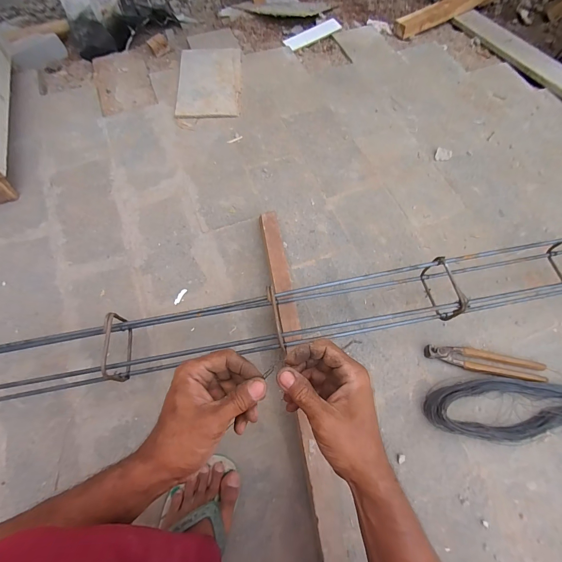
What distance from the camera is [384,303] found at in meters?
0.618

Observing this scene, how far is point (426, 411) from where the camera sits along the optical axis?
526 mm

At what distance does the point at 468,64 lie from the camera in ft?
3.160

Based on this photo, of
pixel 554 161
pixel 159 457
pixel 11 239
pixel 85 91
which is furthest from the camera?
pixel 85 91

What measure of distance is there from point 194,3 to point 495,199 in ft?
4.632

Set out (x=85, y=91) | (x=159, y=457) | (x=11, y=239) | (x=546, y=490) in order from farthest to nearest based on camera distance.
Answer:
(x=85, y=91)
(x=11, y=239)
(x=546, y=490)
(x=159, y=457)

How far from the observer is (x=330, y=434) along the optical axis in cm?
27.6

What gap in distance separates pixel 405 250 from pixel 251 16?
104.5 cm

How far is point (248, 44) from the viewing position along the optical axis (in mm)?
988

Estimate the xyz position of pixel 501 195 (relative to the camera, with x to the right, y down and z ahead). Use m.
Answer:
(0.530, -0.205, 0.721)

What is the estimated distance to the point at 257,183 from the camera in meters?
0.732

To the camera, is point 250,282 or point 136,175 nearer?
point 250,282

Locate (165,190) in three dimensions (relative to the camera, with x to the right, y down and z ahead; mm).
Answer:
(-276, -217, 717)

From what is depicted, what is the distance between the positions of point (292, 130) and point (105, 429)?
0.786 metres

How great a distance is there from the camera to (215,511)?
444 mm

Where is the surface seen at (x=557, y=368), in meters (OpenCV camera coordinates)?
(0.523, 0.166, 0.566)

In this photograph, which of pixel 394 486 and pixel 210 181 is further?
pixel 210 181

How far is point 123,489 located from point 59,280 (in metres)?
0.515

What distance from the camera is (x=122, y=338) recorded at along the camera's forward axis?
0.580 m

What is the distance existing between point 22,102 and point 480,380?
4.268ft

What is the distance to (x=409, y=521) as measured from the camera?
10.67 inches

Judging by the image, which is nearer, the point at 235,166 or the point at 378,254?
the point at 378,254

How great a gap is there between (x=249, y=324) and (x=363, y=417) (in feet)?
1.139
